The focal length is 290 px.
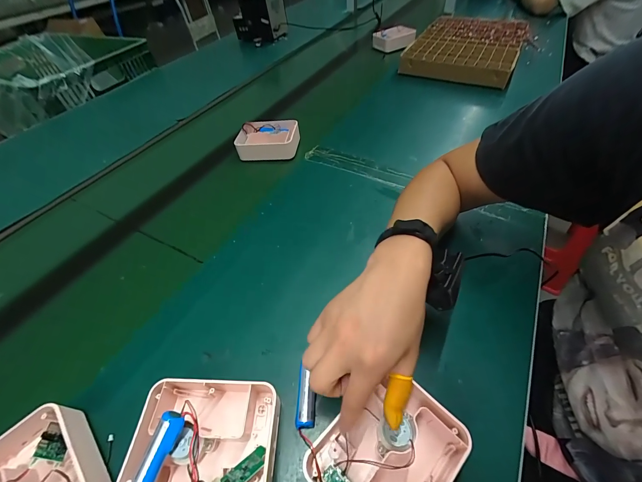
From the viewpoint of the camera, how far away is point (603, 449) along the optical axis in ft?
0.854

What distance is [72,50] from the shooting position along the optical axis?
1.235 meters

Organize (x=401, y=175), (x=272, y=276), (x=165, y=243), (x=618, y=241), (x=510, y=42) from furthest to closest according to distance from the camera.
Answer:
(x=510, y=42)
(x=401, y=175)
(x=165, y=243)
(x=272, y=276)
(x=618, y=241)

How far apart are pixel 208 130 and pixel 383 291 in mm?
1448

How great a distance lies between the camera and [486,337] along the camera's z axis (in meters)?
0.372

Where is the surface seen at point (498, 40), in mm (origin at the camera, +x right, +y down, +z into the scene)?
(505, -570, 821)

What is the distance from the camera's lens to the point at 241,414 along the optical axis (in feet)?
1.000

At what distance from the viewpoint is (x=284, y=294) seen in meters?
0.403

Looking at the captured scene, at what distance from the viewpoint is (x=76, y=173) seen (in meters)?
0.635

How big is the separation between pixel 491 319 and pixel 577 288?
98mm

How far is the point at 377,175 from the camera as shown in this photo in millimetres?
542

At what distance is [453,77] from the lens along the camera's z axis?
76.0 centimetres

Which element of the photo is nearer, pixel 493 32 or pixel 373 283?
pixel 373 283

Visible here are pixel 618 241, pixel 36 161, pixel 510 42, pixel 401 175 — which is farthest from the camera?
pixel 510 42

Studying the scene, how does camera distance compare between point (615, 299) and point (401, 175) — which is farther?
point (401, 175)

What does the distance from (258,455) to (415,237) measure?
25.6cm

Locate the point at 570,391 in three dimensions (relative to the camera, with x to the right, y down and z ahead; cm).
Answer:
(26.1, 15.8, 30.1)

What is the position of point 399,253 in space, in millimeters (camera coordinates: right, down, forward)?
(76, 12, 276)

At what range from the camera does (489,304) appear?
38.9 centimetres

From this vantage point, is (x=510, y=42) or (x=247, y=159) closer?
(x=247, y=159)

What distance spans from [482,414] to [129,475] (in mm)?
358

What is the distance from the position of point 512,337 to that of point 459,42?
0.847 metres

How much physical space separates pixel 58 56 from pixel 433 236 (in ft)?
5.727
